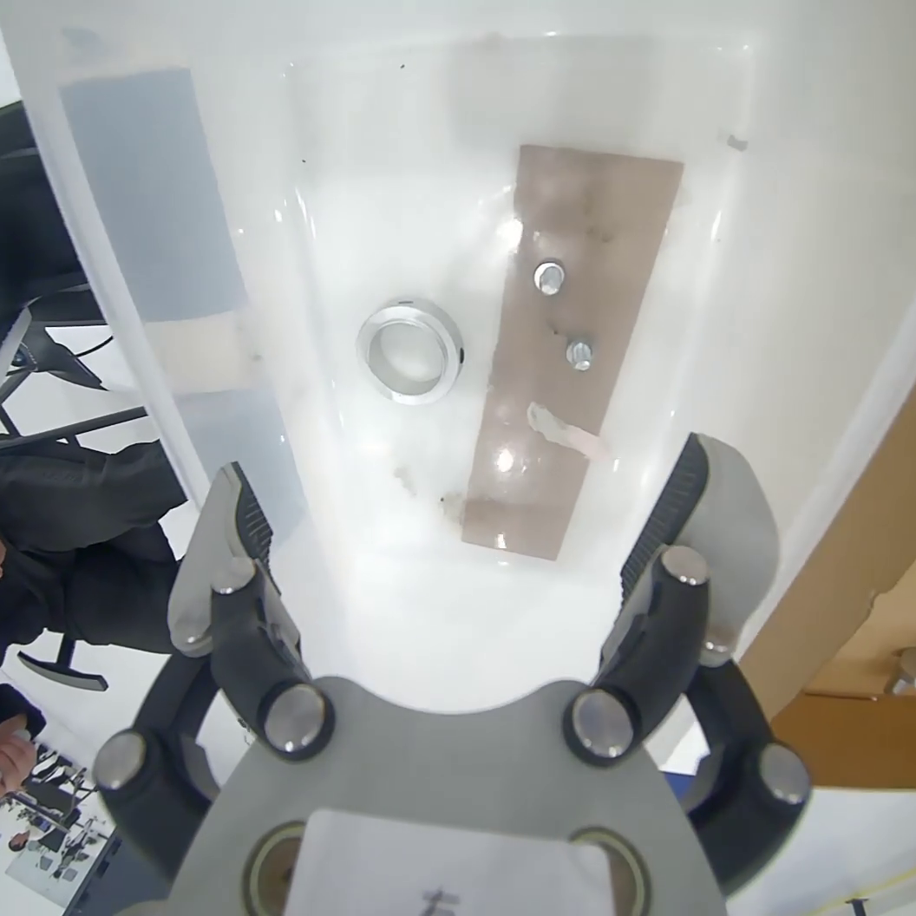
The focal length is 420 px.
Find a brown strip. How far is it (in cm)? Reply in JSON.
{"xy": [605, 206], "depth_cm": 15.9}
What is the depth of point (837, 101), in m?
0.13
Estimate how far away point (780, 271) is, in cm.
16.1
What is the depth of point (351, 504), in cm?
26.9
